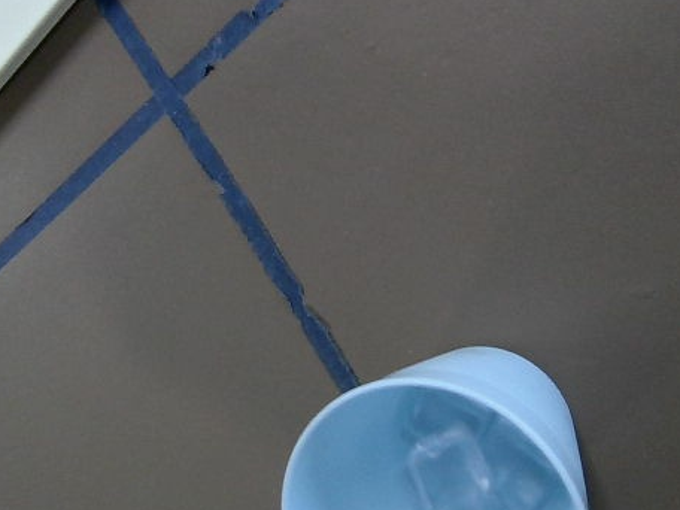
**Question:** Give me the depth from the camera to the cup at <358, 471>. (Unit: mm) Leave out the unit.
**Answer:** 204

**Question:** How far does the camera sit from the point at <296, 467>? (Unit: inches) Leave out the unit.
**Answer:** 7.1

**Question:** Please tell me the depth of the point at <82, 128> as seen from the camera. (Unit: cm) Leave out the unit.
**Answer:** 29.9

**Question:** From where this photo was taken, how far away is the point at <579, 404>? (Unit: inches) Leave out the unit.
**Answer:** 9.1

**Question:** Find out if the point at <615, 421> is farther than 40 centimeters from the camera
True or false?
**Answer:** False.

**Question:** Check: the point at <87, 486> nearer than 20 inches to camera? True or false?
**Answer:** True.

